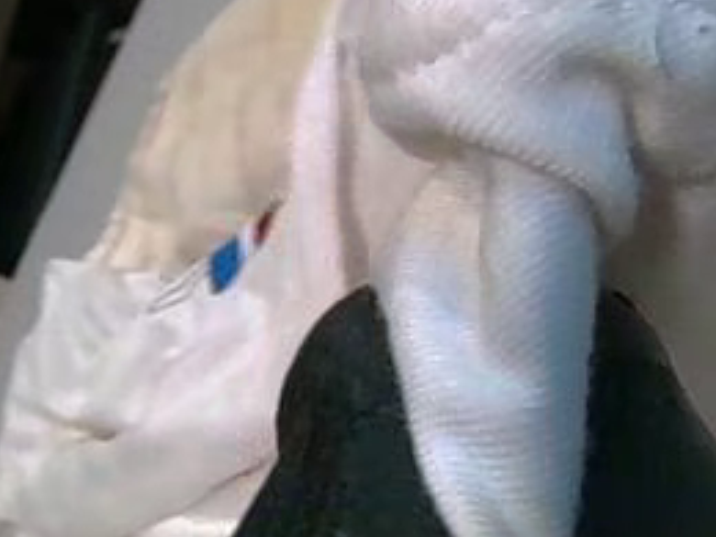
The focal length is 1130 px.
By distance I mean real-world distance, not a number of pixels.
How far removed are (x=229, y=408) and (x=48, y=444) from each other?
15.4 cm

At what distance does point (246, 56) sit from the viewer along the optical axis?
45.8 centimetres

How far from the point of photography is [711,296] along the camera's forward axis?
89 mm

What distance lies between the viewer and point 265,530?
6.6cm

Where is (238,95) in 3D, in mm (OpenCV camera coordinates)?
(-48, -70, 452)

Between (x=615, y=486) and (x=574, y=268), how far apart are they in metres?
0.013

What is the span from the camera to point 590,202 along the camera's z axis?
0.068 m

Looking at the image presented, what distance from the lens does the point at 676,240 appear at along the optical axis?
8.3cm

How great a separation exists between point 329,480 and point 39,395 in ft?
1.405

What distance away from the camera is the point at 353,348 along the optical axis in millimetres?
72

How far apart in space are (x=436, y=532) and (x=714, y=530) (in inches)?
0.61

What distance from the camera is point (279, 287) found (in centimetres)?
36.4

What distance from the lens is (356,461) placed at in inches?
2.52

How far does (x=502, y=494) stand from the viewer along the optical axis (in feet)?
0.202

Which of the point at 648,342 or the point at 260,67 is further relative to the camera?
the point at 260,67

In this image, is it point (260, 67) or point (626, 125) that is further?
point (260, 67)

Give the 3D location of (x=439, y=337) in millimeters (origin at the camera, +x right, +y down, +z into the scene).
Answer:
(5, 4, 66)

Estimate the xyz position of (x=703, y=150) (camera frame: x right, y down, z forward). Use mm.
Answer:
(23, -8, 74)
